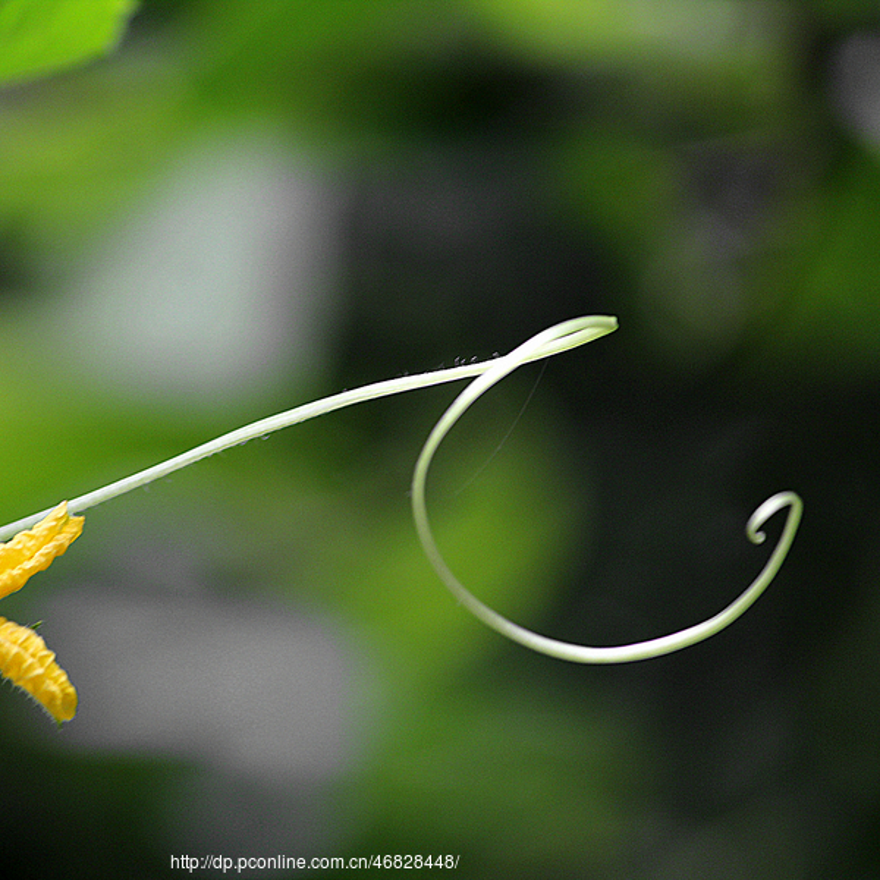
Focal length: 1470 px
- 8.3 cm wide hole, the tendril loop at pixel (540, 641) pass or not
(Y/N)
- Y
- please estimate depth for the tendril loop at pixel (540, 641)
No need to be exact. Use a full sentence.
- The tendril loop at pixel (540, 641) is at a depth of 6 in.
